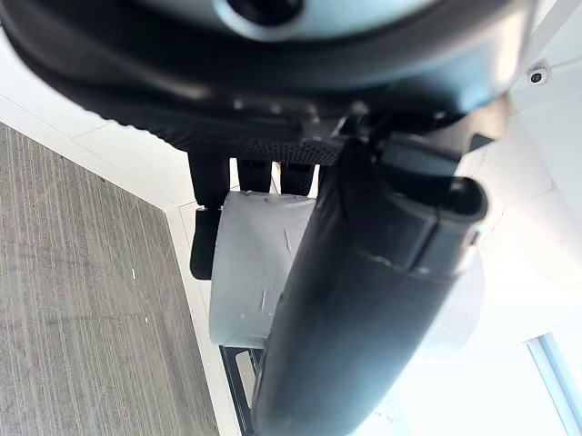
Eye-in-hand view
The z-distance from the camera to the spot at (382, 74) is 4.6 centimetres.
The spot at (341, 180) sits 5.3 centimetres from the camera.
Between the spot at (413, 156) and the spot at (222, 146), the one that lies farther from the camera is the spot at (222, 146).
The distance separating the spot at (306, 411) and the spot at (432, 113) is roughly 7.1 centimetres.
